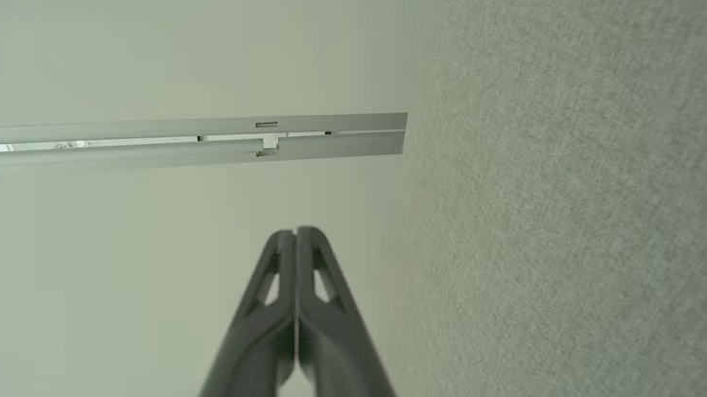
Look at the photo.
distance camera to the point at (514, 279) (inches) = 10
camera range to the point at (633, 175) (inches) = 7
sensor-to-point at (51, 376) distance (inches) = 37
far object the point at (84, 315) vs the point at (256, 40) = point at (84, 315)
